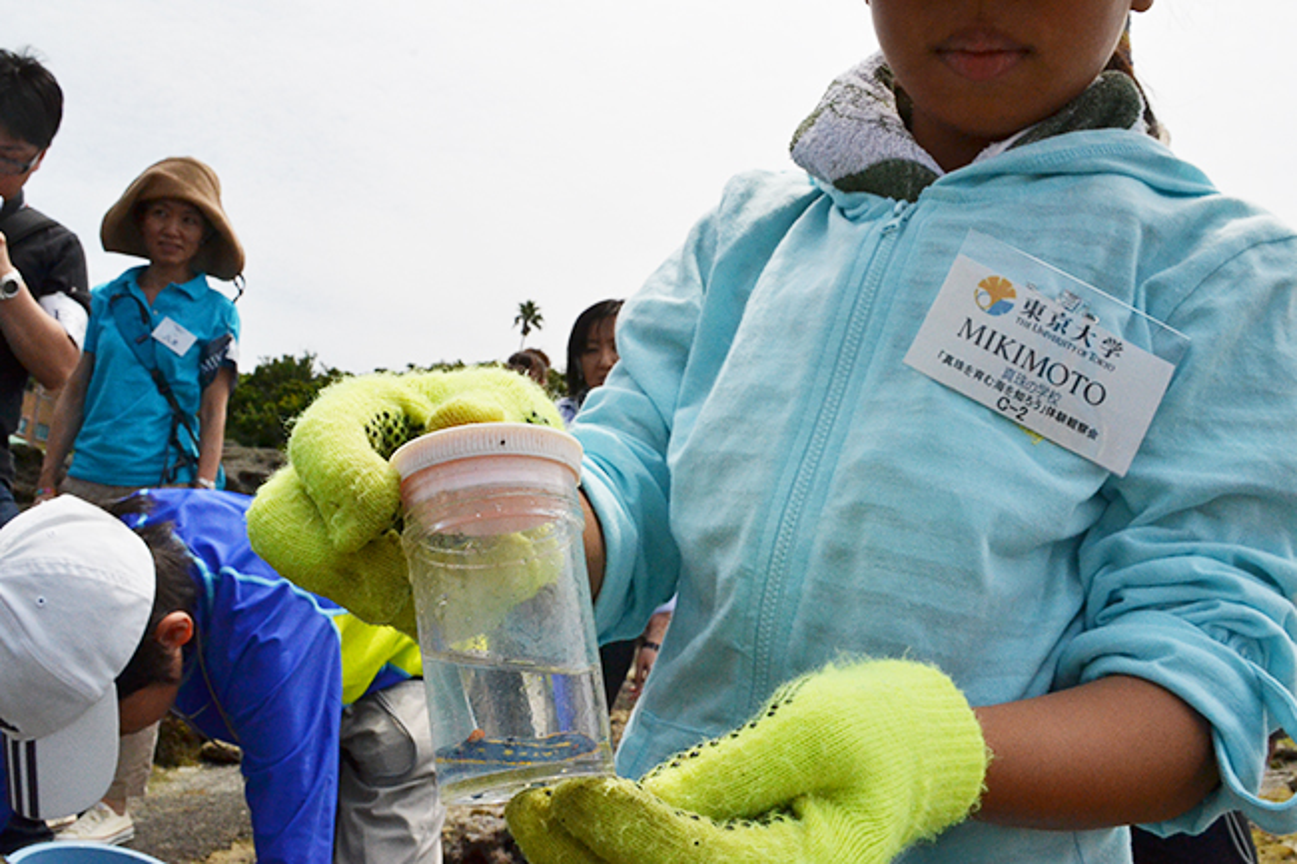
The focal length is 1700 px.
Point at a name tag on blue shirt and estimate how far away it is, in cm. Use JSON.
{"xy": [1048, 352], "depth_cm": 66.4}
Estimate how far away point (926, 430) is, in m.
0.649
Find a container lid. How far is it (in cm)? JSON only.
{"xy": [487, 445], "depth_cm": 58.3}
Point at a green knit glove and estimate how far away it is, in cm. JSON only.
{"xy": [364, 487], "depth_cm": 60.3}
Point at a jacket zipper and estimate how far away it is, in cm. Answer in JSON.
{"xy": [817, 457], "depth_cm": 66.7}
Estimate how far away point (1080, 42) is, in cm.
65.8
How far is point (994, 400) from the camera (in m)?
0.659
